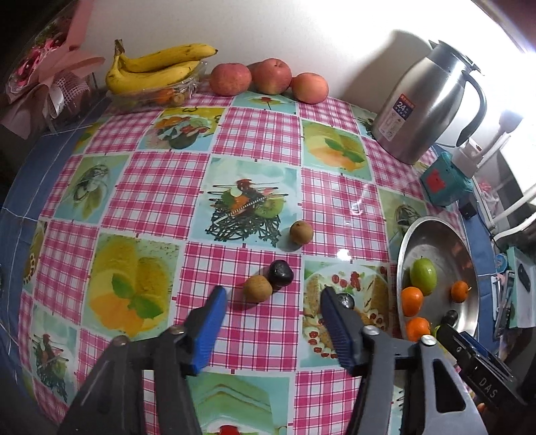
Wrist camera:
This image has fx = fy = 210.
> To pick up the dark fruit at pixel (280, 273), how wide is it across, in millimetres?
24 millimetres.
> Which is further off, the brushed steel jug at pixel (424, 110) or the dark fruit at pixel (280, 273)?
The brushed steel jug.
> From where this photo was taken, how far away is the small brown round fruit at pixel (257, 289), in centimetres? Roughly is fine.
17 centimetres.
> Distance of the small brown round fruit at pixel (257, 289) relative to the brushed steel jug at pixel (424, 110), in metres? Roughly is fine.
0.37 metres.
